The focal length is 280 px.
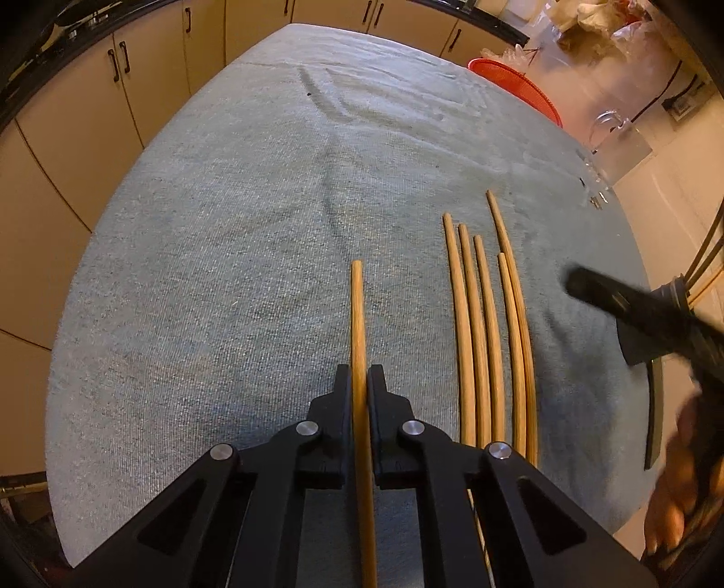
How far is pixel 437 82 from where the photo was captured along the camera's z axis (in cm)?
27.3

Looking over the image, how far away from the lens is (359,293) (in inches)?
5.63

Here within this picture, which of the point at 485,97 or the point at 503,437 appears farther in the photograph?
the point at 485,97

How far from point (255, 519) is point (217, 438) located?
0.07 metres

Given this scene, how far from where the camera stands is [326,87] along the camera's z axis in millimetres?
207

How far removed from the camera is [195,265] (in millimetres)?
125

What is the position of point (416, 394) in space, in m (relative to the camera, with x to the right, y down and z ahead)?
(0.029, 0.047, 0.133)

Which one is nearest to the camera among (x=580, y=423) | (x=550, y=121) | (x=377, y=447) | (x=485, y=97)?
(x=377, y=447)

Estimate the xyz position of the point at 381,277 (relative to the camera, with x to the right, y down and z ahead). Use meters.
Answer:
(0.012, -0.013, 0.150)

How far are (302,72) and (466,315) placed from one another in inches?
11.00

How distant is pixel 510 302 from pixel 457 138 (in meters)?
0.17

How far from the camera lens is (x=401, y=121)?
0.21m

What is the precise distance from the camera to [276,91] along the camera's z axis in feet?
0.62

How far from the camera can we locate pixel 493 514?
0.154 ft

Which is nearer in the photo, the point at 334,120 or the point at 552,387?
the point at 552,387

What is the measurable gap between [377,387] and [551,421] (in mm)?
148

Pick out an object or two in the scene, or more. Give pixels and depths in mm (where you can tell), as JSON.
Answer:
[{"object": "red basket", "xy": [515, 87], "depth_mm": 607}, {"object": "clear pitcher", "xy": [619, 149]}, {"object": "blue-green tablecloth", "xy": [216, 272], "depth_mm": 128}]

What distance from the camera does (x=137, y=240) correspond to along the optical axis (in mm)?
120
